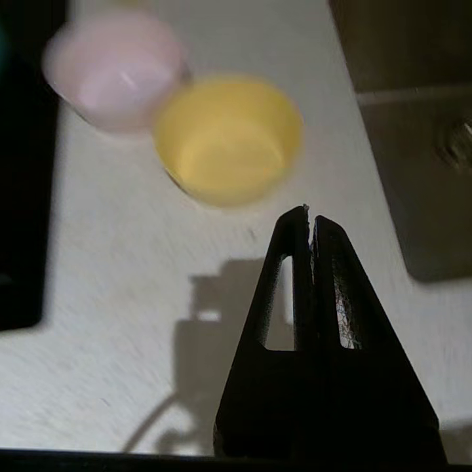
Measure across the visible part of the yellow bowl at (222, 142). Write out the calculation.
Physical size ≈ 12.0 cm
Endpoints: (176, 181), (282, 93)
Size in pixels = √((282 − 176)² + (181 − 93)²) = 138 px
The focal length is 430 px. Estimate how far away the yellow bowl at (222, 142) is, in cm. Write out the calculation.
Distance = focal length × physical size ÷ size in pixels = 430 × 12.0 ÷ 138 = 37.4 cm
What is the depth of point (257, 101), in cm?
38.6
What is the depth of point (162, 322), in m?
0.322
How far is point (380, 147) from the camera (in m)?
0.669
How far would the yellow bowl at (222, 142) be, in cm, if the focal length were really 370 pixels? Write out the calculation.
Distance = focal length × physical size ÷ size in pixels = 370 × 12.0 ÷ 138 = 32.2 cm
